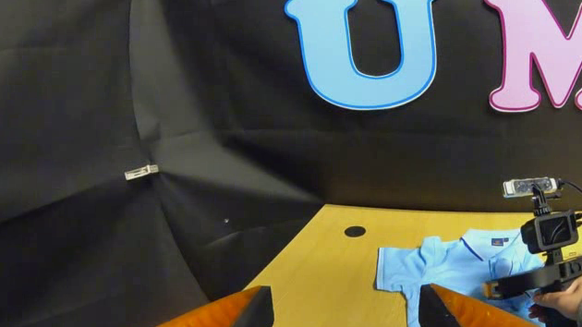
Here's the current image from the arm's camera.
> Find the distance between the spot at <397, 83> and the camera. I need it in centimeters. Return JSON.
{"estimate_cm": 54.5}
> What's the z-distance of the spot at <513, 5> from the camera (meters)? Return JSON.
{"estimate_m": 0.369}
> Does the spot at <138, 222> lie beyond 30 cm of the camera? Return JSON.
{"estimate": true}
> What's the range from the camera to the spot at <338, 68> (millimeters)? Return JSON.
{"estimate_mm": 585}
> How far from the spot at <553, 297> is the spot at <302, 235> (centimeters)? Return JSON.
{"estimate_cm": 57.2}
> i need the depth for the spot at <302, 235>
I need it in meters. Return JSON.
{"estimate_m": 0.711}
